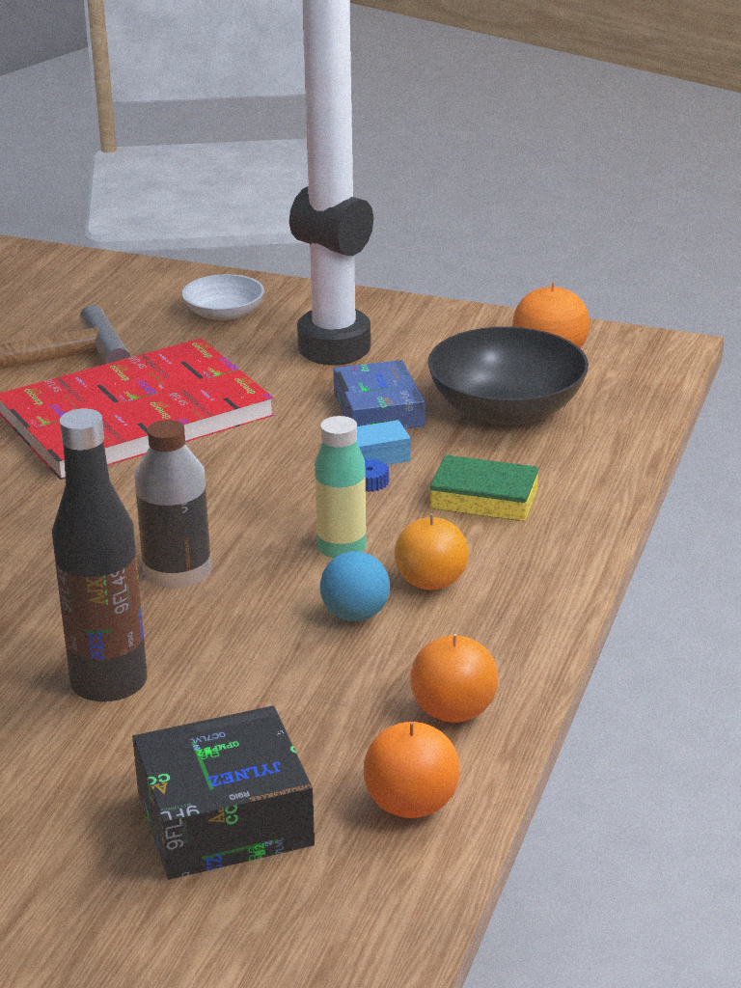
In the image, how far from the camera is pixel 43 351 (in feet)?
6.101

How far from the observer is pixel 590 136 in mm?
4595

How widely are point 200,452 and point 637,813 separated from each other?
993 mm

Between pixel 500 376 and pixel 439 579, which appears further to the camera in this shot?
pixel 500 376

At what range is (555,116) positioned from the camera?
186.02 inches

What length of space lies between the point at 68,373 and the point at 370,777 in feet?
2.446

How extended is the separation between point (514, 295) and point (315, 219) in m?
2.045

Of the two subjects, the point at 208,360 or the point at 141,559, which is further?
the point at 208,360

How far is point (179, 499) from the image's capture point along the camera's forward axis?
4.842 feet

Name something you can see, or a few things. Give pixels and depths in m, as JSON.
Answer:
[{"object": "sponge", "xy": [483, 487], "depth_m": 1.602}, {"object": "hammer", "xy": [68, 343], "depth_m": 1.867}]

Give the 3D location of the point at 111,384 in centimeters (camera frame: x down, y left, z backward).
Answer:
(-10.8, 25.5, -178.8)

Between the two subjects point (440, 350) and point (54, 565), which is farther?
point (440, 350)

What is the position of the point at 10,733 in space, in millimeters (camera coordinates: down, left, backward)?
(179, 270, -1357)

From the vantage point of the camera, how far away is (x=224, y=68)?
10.525 feet

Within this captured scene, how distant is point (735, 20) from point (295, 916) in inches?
158.73

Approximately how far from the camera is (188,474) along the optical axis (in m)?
1.476

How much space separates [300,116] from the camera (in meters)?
4.746

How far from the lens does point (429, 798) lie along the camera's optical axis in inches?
48.88
